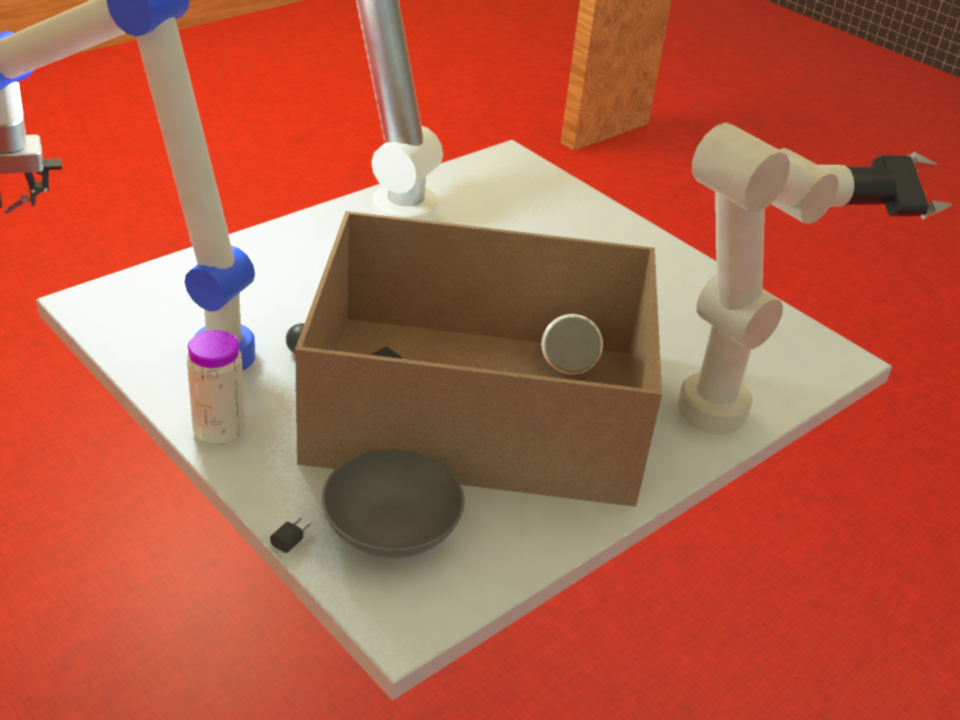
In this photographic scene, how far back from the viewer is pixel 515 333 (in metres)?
1.602

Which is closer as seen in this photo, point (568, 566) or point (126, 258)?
point (568, 566)

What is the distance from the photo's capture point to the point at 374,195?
182.4 cm

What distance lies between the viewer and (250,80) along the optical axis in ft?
12.806

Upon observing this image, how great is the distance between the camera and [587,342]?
1.416 m

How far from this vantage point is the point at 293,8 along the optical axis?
442.1 cm

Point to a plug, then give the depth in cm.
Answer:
(288, 535), 126.7 cm

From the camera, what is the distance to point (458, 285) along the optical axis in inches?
61.53

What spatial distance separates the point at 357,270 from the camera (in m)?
1.563

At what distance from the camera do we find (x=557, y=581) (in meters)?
1.278

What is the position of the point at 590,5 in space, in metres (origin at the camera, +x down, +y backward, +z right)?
(-1.029, -3.420, 0.321)

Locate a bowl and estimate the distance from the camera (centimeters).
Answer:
[392, 502], 133.9 centimeters

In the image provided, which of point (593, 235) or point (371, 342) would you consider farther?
point (593, 235)

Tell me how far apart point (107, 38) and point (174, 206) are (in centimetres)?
197.4

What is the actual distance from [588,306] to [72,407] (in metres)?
1.437

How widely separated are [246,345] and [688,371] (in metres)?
0.586

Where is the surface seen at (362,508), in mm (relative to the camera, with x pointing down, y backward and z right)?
(167, -1327, -132)

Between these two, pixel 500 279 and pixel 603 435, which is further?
pixel 500 279

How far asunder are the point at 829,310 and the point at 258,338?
1.960 metres
